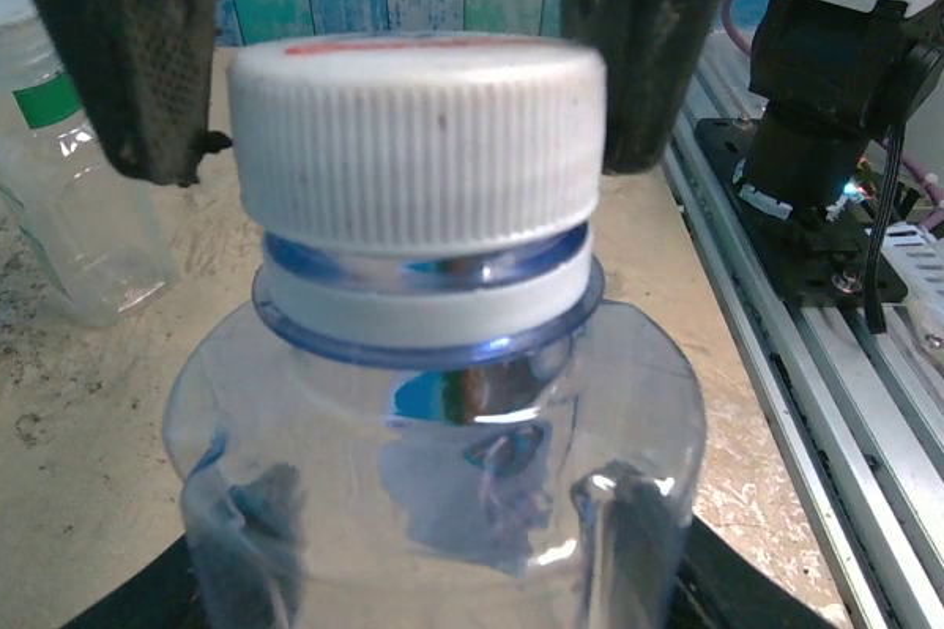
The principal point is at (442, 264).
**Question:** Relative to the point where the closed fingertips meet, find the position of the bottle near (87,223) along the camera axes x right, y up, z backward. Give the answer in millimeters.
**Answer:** -175, 53, -205

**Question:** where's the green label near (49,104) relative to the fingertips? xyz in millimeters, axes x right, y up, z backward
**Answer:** -174, 103, -173

